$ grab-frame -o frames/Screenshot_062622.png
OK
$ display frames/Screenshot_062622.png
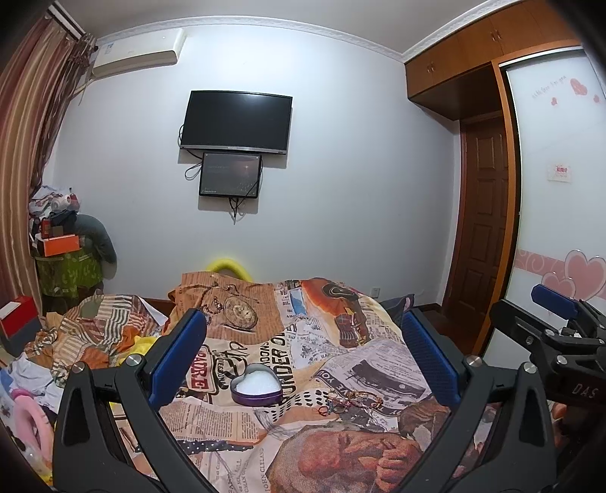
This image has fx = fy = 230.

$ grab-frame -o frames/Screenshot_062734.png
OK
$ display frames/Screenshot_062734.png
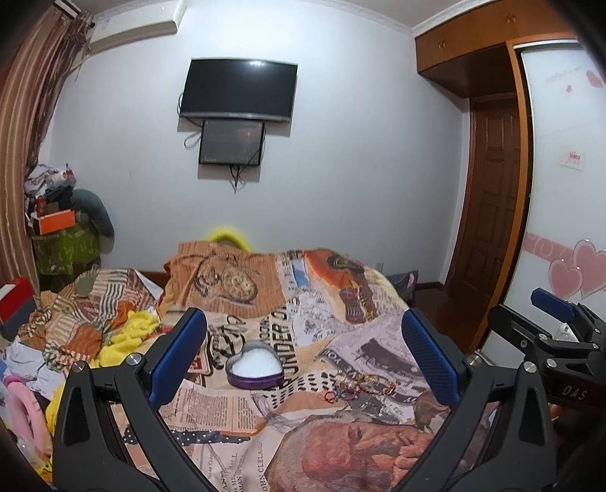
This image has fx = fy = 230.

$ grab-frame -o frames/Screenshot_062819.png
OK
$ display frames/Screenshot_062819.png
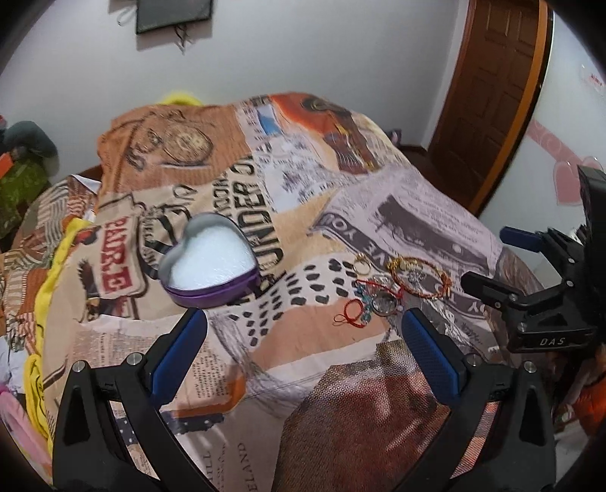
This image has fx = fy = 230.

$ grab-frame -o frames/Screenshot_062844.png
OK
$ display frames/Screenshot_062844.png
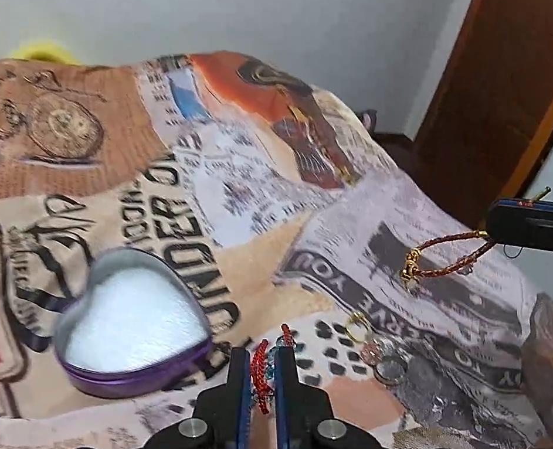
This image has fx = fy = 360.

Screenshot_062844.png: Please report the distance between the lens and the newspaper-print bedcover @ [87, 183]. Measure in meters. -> The distance from the camera to the newspaper-print bedcover @ [87, 183] is 0.43 meters.
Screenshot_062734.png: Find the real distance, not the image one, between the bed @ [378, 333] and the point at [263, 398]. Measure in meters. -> The bed @ [378, 333] and the point at [263, 398] are 0.29 meters apart.
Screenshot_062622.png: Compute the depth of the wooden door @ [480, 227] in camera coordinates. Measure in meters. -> The wooden door @ [480, 227] sits 1.63 meters from the camera.
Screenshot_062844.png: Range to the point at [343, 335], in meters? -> The distance between the lens and the point at [343, 335] is 0.22 meters.
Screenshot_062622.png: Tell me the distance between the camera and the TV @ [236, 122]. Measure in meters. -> The distance from the camera to the TV @ [236, 122] is 1.35 meters.
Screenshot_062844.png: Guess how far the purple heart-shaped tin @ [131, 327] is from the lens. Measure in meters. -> Relative to the camera, the purple heart-shaped tin @ [131, 327] sits at a depth of 0.21 meters.
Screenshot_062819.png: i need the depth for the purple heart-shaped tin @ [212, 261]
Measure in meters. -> The picture puts the purple heart-shaped tin @ [212, 261] at a depth of 0.22 meters.
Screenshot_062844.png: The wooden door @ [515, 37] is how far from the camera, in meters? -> The camera sees the wooden door @ [515, 37] at a depth of 1.40 meters.
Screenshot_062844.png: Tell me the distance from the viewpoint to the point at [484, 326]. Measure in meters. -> The z-distance from the camera to the point at [484, 326] is 0.27 meters.
